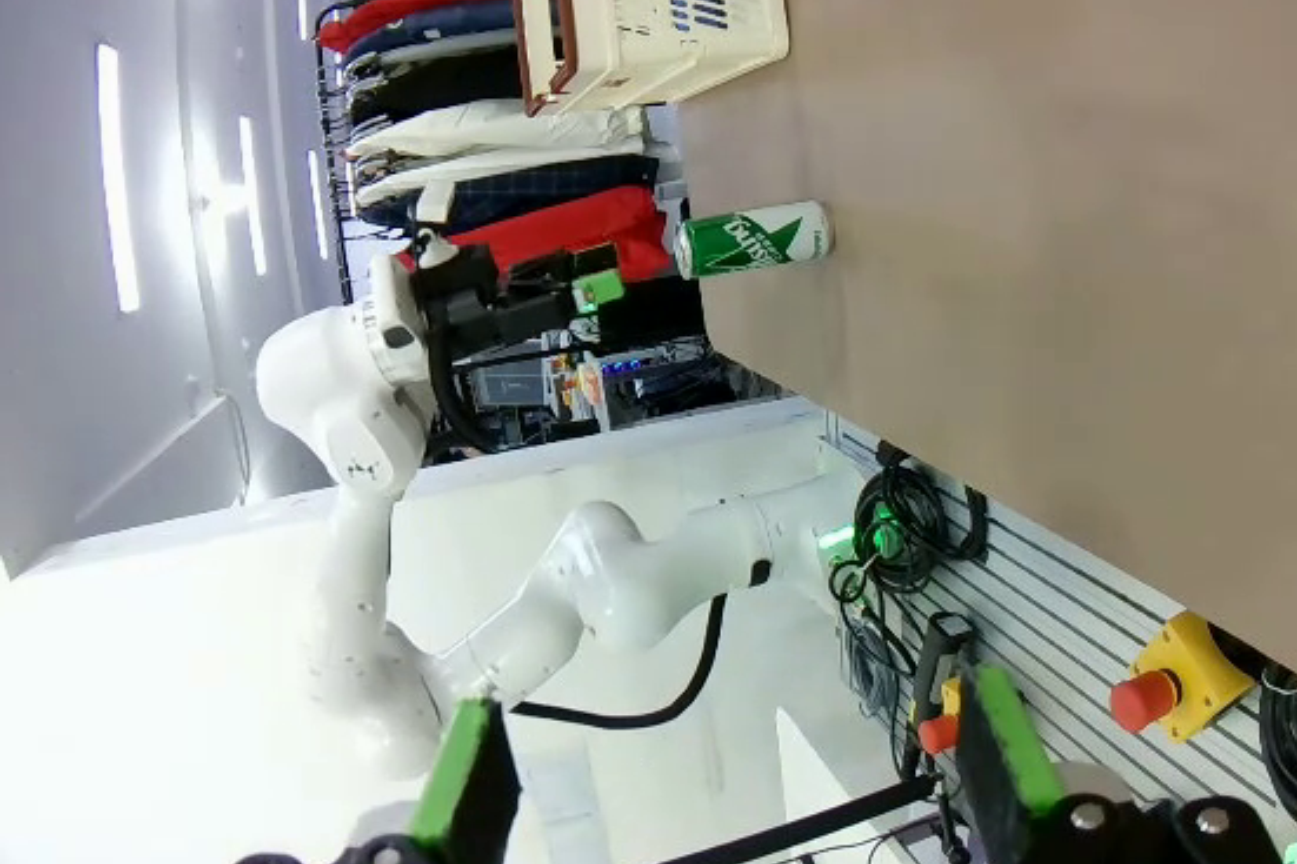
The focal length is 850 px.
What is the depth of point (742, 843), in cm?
68.9
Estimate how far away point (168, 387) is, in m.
3.115
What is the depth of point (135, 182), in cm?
290.2
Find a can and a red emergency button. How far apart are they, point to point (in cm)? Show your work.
Can: at (782, 234), depth ~ 71.0 cm
Red emergency button: at (1142, 700), depth ~ 51.4 cm
Gap in the image plane ~ 42.6 cm
Depth gap = 71.0 - 51.4 = 19.6 cm
Total distance = sqrt(gap in the image plane**2 + depth gap**2) = sqrt(42.6**2 + 19.6**2) = 46.9 cm
